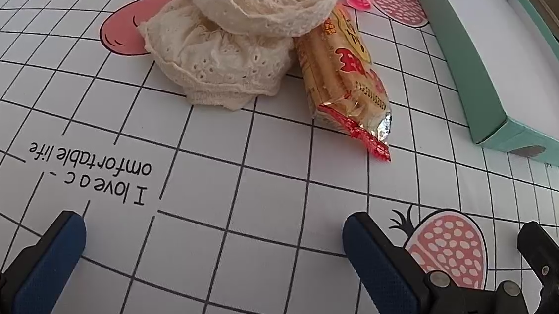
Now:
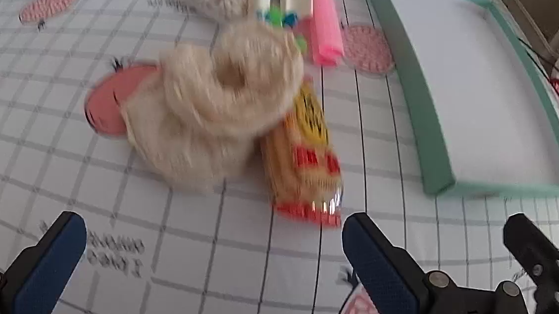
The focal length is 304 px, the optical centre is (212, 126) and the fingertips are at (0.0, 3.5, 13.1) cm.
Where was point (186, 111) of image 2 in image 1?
[217, 0]
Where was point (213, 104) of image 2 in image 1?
out of view
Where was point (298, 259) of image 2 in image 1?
[345, 193]
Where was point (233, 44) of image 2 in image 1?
out of view
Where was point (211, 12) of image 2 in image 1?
out of view
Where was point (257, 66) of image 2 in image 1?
out of view
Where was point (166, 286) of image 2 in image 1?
[175, 219]
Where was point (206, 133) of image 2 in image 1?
[238, 30]
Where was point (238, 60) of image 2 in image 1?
out of view
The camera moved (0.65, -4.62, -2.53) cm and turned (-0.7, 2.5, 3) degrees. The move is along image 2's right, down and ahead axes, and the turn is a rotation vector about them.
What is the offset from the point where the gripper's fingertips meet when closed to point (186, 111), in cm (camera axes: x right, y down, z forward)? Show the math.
Same point in image 1: (217, 0)
Lens distortion: small
Corrected for the turn = (217, 0) rotated by (0.7, -2.5, -3) degrees = (197, -4)
Disparity in y = -4 - 111 = -115 px
Pixels from centre = -4 - 126 = -130 px
Depth = (focal length * move down - pixels from centre * move ahead) / disparity = (304 * (-4.62) - (-130) * (-2.53)) / (-115) = (-1404.48 - 328.9) / (-115) = -1733.38 / (-115) = 15.1 cm
Right of the camera = (x - centre x) * depth / focal length = (186 - 212) * 15.1 / 304 = -1.3 cm
Down from the camera = (y - centre y) * depth / focal length = (111 - 126) * 15.1 / 304 = -0.7 cm
Offset = (right, down, depth) - fingertips = (-1.3, -0.7, 15.1) - (0.0, 3.5, 13.1) = (-1.3, -4.2, 2.0) cm
Between the fingers? no
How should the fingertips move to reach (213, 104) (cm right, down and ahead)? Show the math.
Same point in image 1: out of view, so can't triangulate
Depth by eye: about 14.5 cm
Right of the camera = (x - centre x) * depth / focal length = (213 - 212) * 14.5 / 304 = 0.0 cm
Down from the camera = (y - centre y) * depth / focal length = (104 - 126) * 14.5 / 304 = -1.0 cm
Offset = (right, down, depth) - fingertips = (0.0, -1.0, 14.5) - (0.0, 3.5, 13.1) = (0.0, -4.5, 1.4) cm
Between the fingers? no
